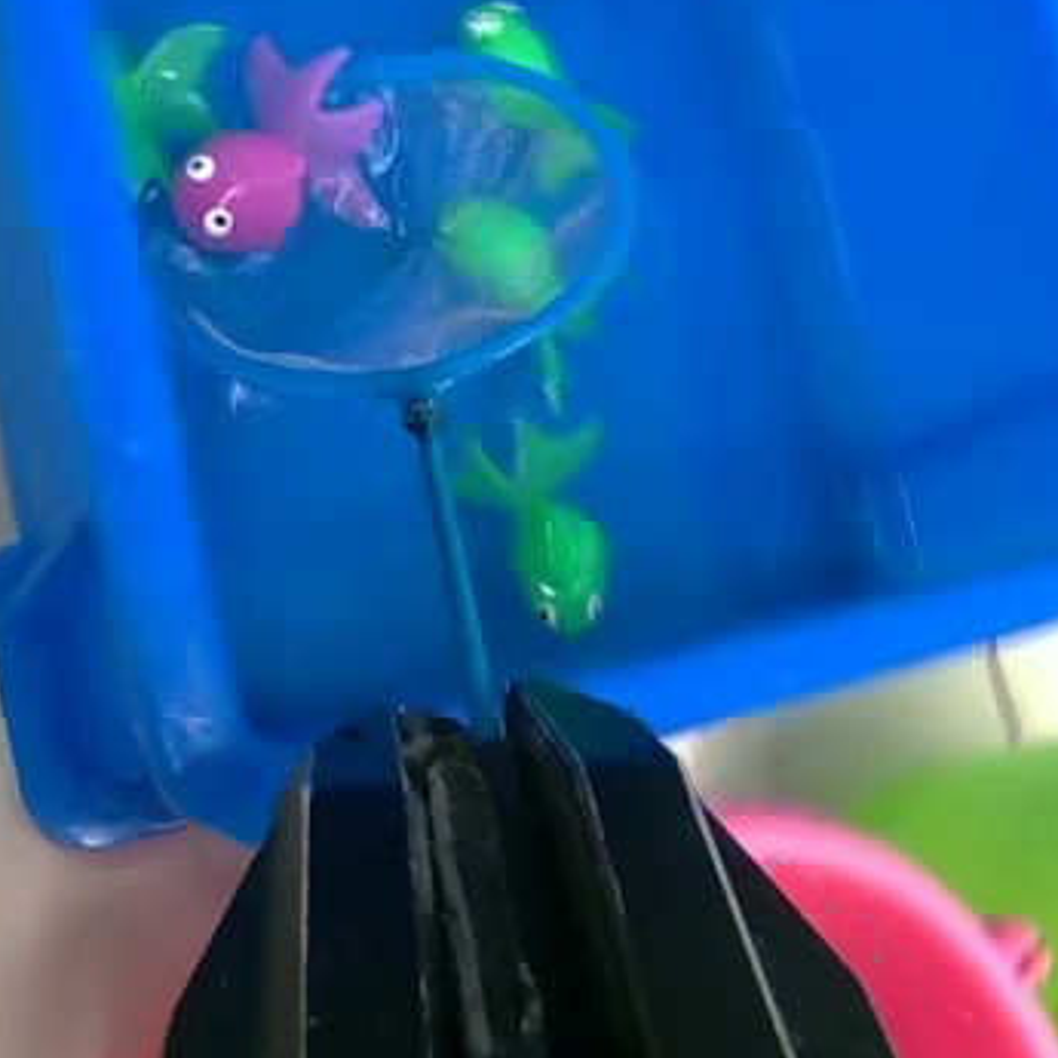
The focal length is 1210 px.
Give me the depth of the pink fish.

The pink fish sits about 19.8 cm away.

I'd like to know the width of the pink fish.

Close to 2.2 cm.

